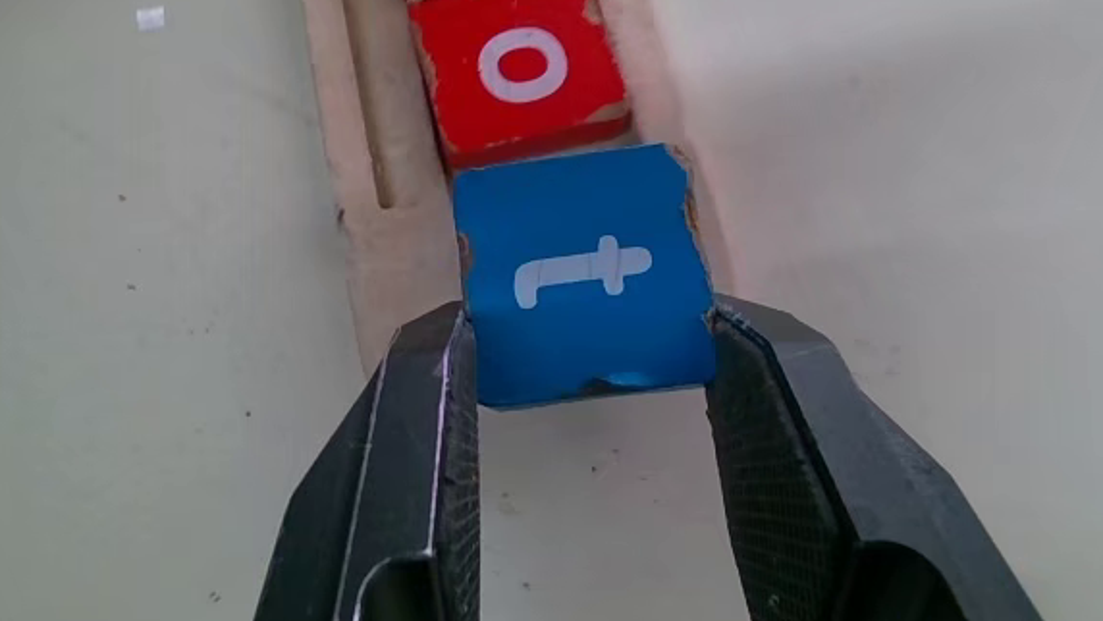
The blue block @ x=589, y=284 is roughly 30 millimetres across.
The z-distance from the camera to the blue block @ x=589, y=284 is 94 millimetres.
